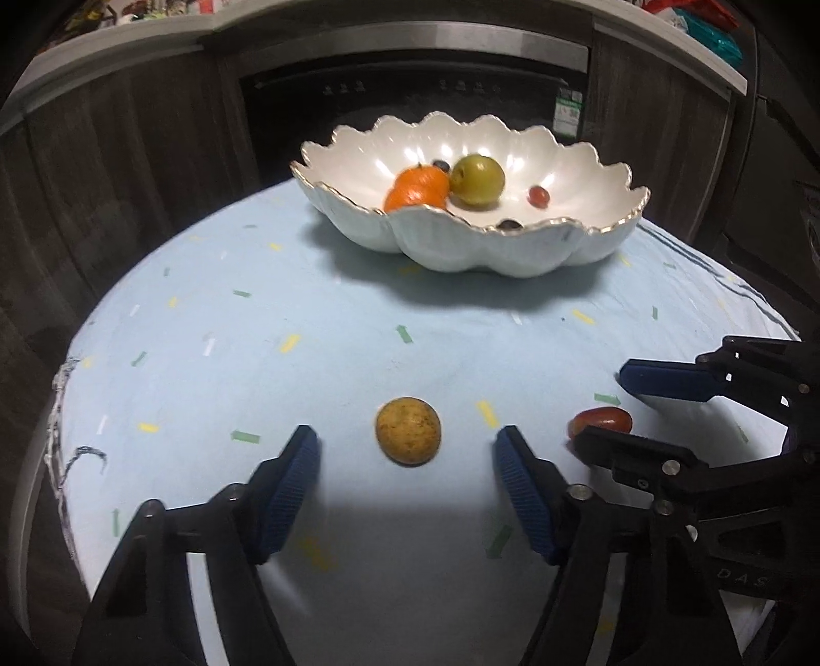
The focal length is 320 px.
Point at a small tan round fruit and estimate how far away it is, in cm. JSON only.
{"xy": [408, 431], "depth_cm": 11.3}
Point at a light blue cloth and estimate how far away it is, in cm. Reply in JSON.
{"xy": [287, 287], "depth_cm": 19.9}
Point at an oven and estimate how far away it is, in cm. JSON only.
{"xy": [410, 98], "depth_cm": 38.0}
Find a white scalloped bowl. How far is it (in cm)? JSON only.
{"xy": [513, 249], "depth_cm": 13.9}
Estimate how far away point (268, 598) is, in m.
0.08
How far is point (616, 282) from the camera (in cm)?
19.4
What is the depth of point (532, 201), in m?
0.25
